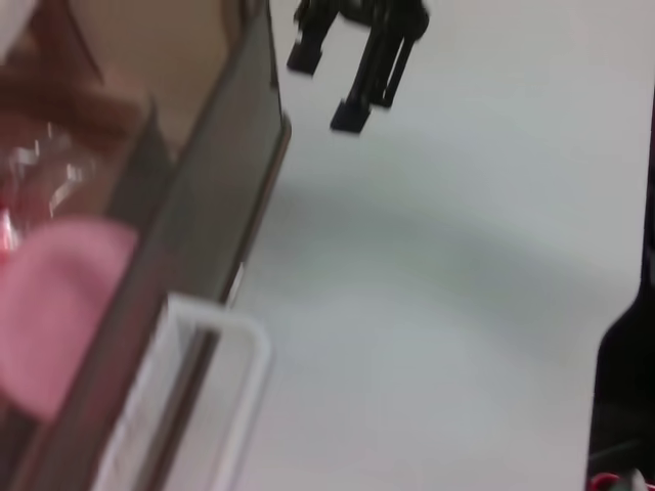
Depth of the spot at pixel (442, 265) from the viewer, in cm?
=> Maybe 56.3 cm.
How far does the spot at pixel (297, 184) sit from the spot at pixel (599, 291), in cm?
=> Roughly 28.9 cm.
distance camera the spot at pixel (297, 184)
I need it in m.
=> Its depth is about 0.602 m.
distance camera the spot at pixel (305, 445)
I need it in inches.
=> It's about 20.1 in away.
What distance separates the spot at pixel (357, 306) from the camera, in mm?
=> It's about 552 mm away.
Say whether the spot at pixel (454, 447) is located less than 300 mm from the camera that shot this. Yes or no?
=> No
